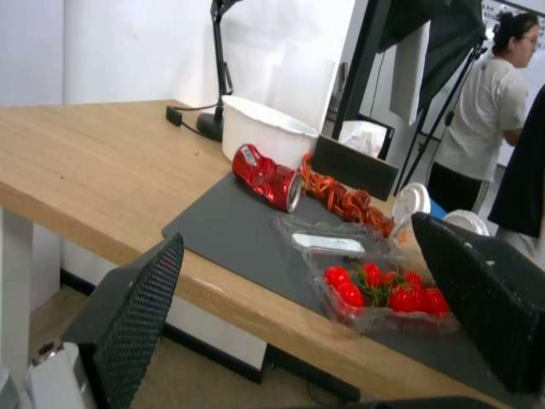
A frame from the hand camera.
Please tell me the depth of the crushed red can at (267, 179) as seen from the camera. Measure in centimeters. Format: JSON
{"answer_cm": 46.3}
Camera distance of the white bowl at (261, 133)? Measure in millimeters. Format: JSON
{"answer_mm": 521}
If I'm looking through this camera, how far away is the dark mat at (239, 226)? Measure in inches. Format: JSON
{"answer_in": 14.6}
